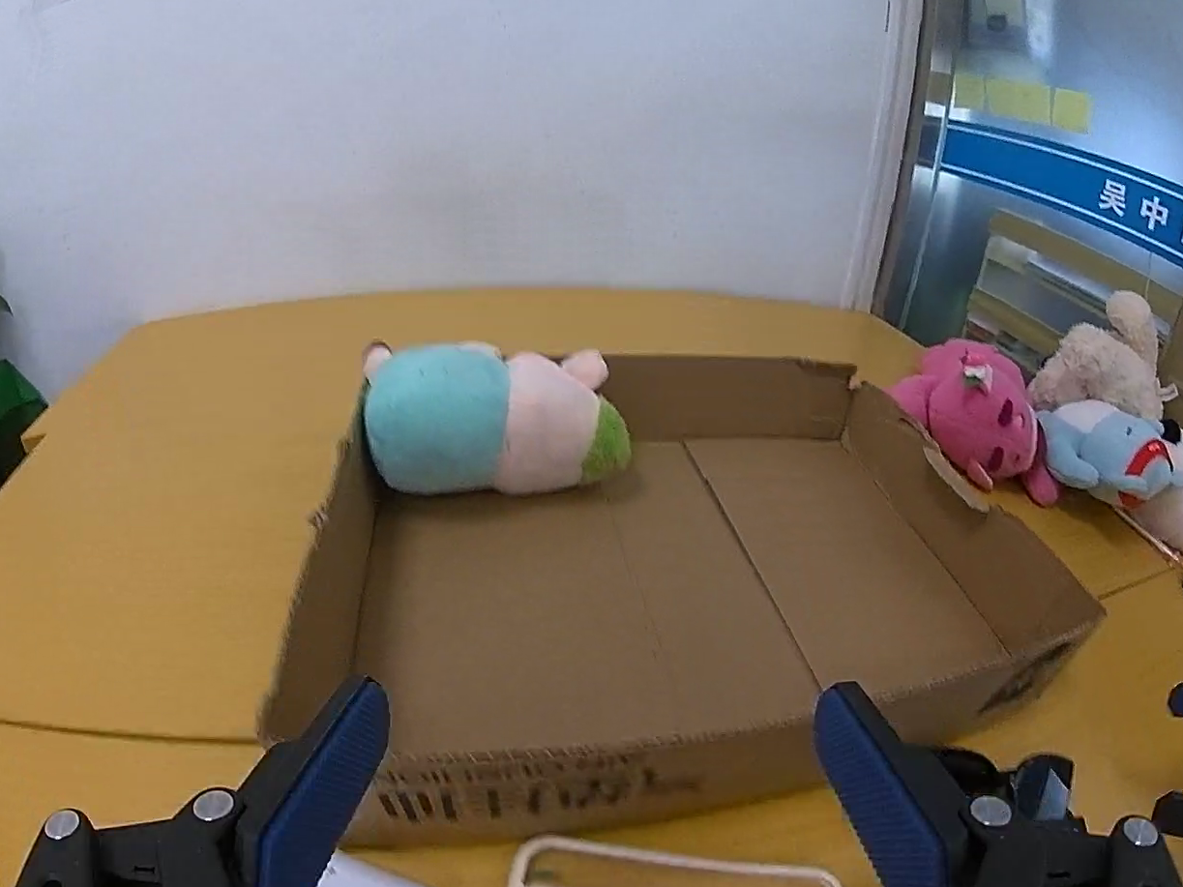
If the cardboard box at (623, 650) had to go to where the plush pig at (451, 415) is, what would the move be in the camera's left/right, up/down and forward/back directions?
10.5 cm to the left / 13.8 cm up / 3.1 cm forward

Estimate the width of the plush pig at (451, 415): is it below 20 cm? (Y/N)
Y

